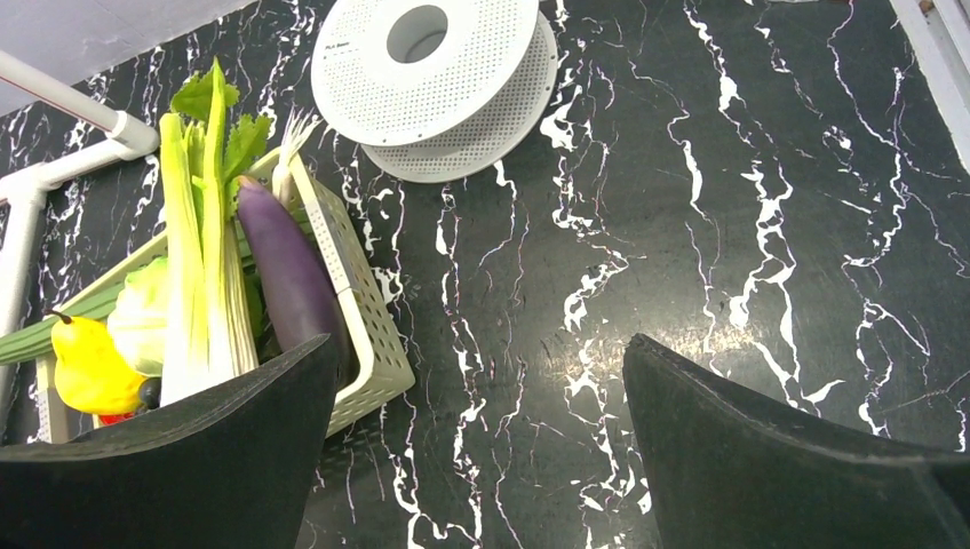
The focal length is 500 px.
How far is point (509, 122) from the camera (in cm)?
39.8
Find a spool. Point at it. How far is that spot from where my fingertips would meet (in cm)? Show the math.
Where the fingertips would meet: at (479, 343), depth ≈ 14.9 cm
Spool: at (432, 69), depth ≈ 37.4 cm
Forward = object depth - fingertip depth = 37.4 - 14.9 = 22.5 cm
Right of the fingertips ≈ -3.8 cm
Down from the fingertips ≈ -17.8 cm
Total distance = sqrt(forward^2 + right^2 + down^2) = sqrt(22.5^2 + (-3.8)^2 + (-17.8)^2) = 28.9 cm
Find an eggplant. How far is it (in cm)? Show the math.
Position in the image: (304, 311)
Edge pixels: (263, 289), (325, 269)
Size in pixels = sqrt((325 - 263)^2 + (289 - 269)^2) = 65 px
Physical size ≈ 4.3 cm
Depth = focal length * physical size / size in pixels = 500 * 4.3 / 65 = 33.1 cm
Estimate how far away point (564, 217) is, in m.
0.378
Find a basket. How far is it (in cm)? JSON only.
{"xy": [386, 378], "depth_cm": 33.3}
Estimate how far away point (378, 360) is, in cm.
32.6
